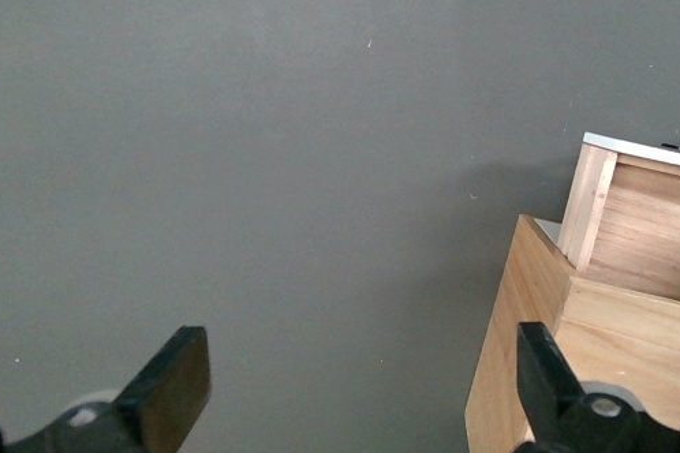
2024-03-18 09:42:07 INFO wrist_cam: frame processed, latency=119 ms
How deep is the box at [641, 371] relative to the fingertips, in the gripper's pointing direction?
222 mm
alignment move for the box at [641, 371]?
right 192 mm and down 118 mm
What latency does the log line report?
The log line reports a latency of 119 ms.
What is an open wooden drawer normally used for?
It is normally used for storing small items.
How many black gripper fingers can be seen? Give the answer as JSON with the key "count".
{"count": 2}
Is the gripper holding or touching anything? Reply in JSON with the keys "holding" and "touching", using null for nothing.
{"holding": null, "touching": null}
